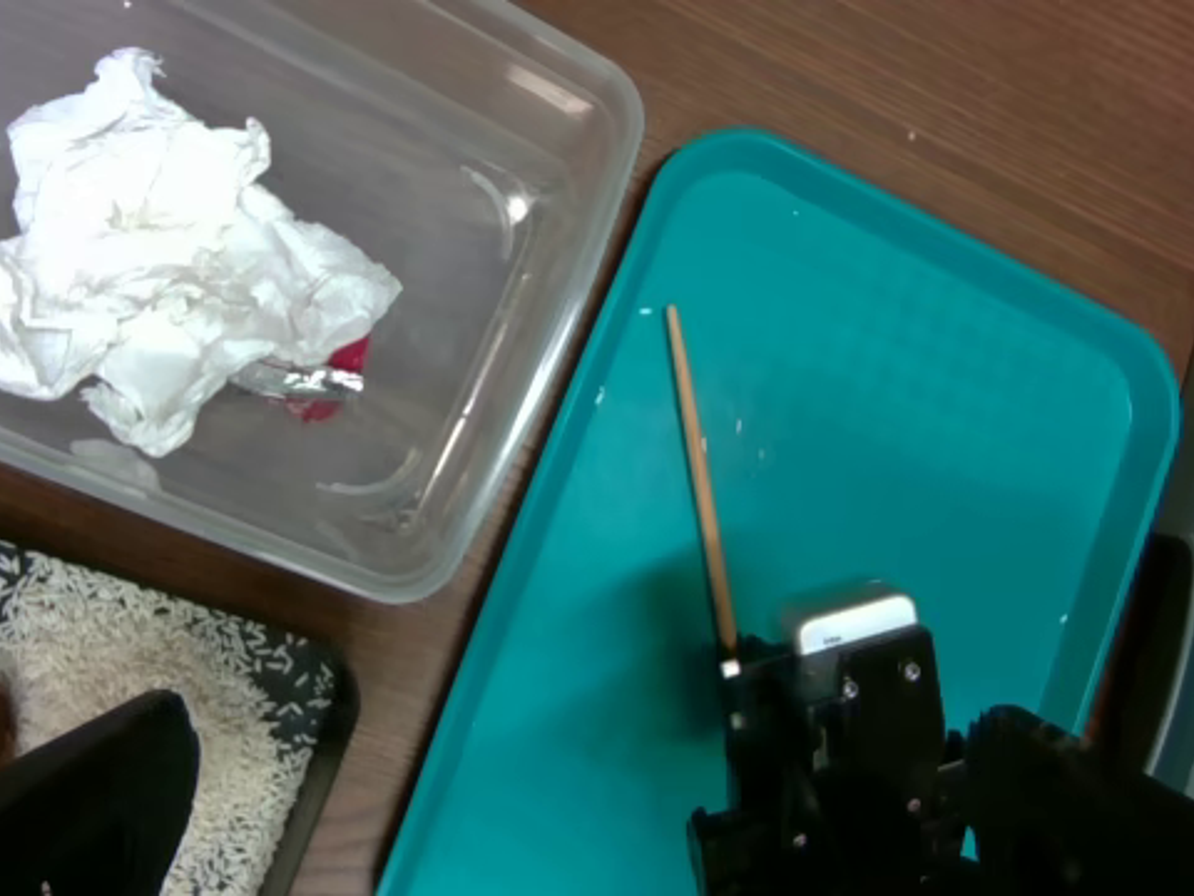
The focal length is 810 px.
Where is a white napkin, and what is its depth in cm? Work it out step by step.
Pixel: (165, 282)
Edges: (6, 389), (268, 159)
Size in the image = √((268 - 6)² + (389 - 159)²) = 349 px
Actual size ≈ 11.5 cm
Distance = focal length × actual size / size in the image = 810 × 11.5 / 349 = 26.7 cm
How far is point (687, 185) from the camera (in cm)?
36.9
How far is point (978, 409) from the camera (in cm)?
40.4
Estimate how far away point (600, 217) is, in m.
0.259
